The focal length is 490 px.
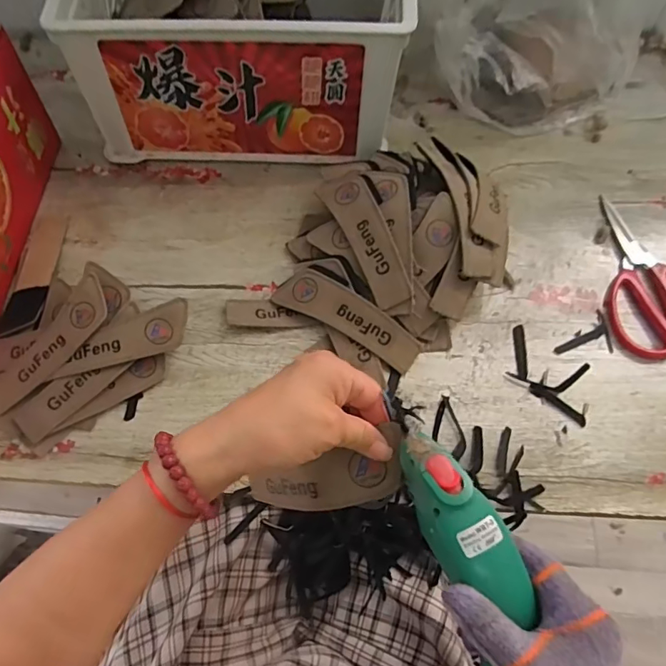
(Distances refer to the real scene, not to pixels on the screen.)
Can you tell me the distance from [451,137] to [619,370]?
1.090 feet

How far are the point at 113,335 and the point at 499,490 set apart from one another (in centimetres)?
38.1

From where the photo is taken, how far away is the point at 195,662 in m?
0.359

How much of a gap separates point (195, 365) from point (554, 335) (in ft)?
1.175

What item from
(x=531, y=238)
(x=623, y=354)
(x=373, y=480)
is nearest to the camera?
(x=373, y=480)

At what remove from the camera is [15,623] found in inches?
8.77

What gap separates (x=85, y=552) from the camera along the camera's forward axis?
0.797 ft

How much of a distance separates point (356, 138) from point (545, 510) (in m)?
0.435

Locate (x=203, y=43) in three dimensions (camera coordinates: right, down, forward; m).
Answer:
(-0.126, -0.265, 0.498)

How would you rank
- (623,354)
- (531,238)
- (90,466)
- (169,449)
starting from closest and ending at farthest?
(169,449) → (90,466) → (623,354) → (531,238)

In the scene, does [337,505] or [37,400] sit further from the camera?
[37,400]

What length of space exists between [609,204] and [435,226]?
230 mm

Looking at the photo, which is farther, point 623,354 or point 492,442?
point 623,354

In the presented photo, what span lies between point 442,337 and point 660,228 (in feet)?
0.934

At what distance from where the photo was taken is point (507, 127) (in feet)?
2.115

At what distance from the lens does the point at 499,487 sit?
17.27 inches

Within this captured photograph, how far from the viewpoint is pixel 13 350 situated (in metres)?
0.461

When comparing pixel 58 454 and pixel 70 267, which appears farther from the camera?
pixel 70 267

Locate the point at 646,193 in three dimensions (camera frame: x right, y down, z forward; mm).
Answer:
(341, -145, 615)

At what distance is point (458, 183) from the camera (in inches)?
21.02

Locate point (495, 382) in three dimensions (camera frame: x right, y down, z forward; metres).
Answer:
(0.152, 0.053, 0.490)

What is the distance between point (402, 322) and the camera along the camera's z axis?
0.495m

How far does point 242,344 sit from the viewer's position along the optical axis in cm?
49.6
